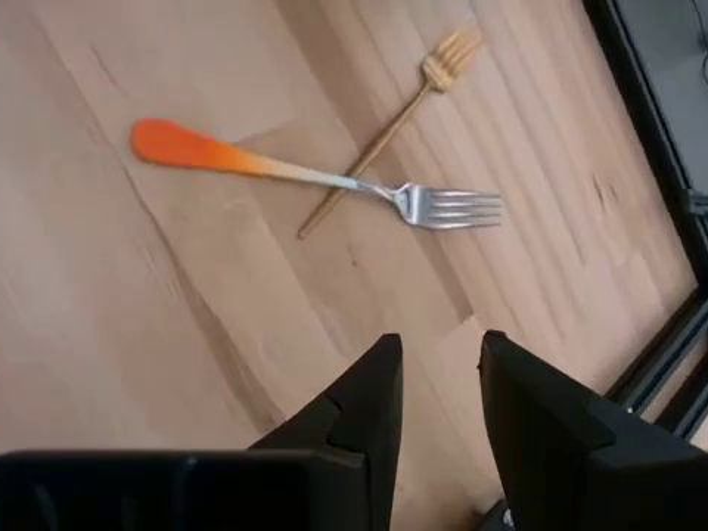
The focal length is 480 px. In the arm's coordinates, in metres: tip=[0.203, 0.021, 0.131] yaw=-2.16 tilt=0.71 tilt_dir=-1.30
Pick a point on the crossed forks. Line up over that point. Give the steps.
Crossed forks: pixel (422, 205)
Going straight down, the gripper lands at: (274, 344)
Gap right in the picture ≈ 0.087 m
Gap up in the picture ≈ 0.084 m
Picture right, in the arm's axes = (cos(yaw), sin(yaw)) = (cos(-2.16), sin(-2.16)) = (-0.556, -0.831)
Picture up, in the arm's axes = (-sin(yaw), cos(yaw)) = (0.831, -0.556)
Move = gap right × picture right + gap up × picture up = 0.087 × (-0.556, -0.831) + 0.084 × (0.831, -0.556) = (0.021, -0.119) m
New position = tip + move = (0.203, 0.021) + (0.021, -0.119) = (0.224, -0.098) m
Distance to move = √(0.021² + (-0.119)²) = 0.121 m
Lined up to begin with (within 0.02 m)? 0.121 ≥ 0.02, so no
